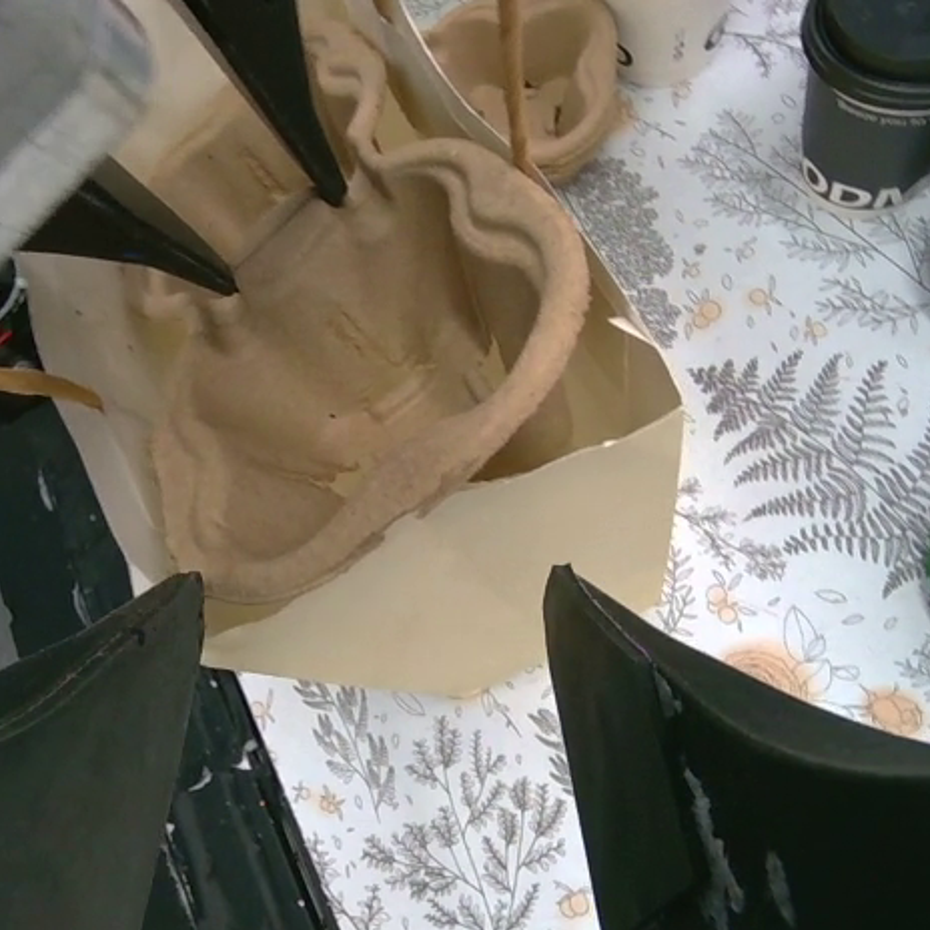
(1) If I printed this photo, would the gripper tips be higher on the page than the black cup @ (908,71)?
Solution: No.
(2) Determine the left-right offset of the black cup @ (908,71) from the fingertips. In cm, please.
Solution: Right 20.3 centimeters.
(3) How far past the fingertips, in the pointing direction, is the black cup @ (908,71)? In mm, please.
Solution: 235 millimeters.
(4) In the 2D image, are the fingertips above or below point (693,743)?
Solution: Above.
